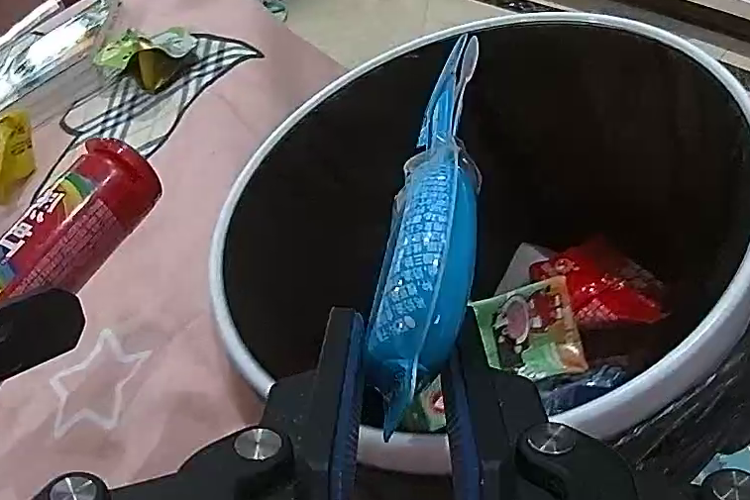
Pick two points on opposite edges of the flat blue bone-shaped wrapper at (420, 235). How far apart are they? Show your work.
Physical span ≈ 1.8 cm
Edge pixels: (390, 228), (477, 248)
Span in pixels = sqrt((477 - 390)^2 + (248 - 228)^2) = 89 px
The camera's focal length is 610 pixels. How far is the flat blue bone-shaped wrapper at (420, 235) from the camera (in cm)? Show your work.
Distance = focal length * physical span / span in pixels = 610 * 1.8 / 89 = 12.3 cm
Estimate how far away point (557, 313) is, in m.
0.263
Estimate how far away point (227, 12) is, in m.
0.507
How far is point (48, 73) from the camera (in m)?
0.484
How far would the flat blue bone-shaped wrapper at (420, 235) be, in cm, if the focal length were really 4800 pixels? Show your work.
Distance = focal length * physical span / span in pixels = 4800 * 1.8 / 89 = 97.1 cm
